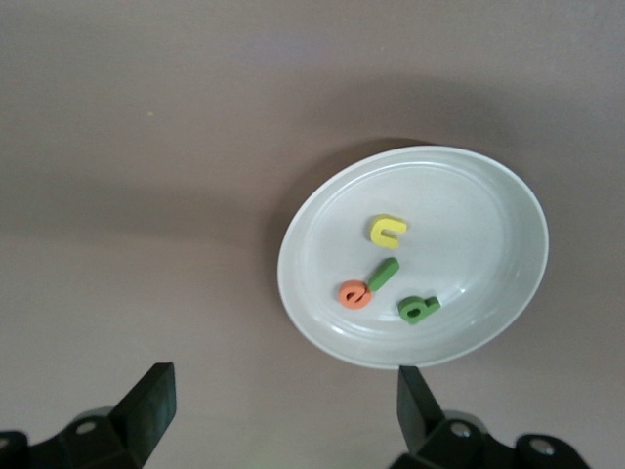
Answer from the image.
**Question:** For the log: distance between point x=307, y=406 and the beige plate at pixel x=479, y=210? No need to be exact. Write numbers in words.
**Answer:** Ten inches.

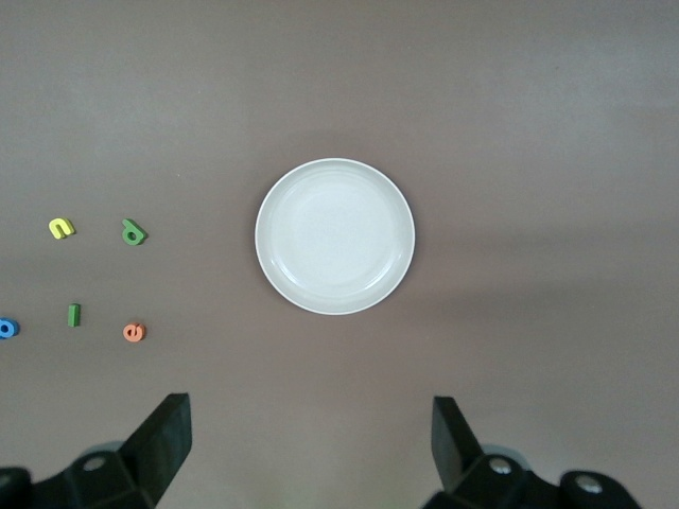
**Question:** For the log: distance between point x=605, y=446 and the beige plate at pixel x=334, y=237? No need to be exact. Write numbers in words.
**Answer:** Twenty inches.

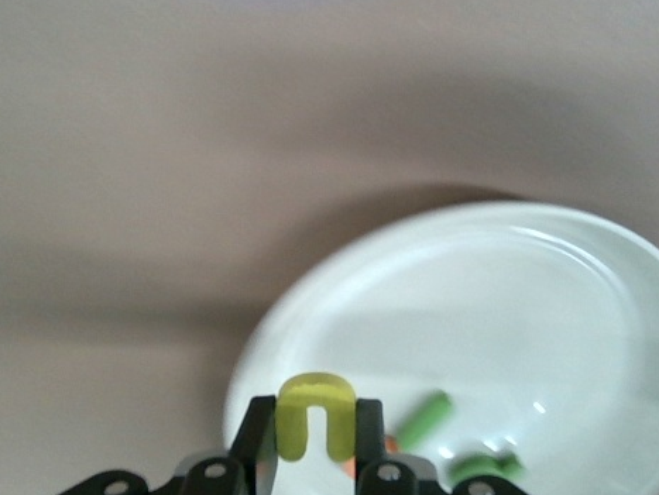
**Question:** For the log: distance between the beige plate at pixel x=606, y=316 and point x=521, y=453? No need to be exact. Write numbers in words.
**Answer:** Three inches.

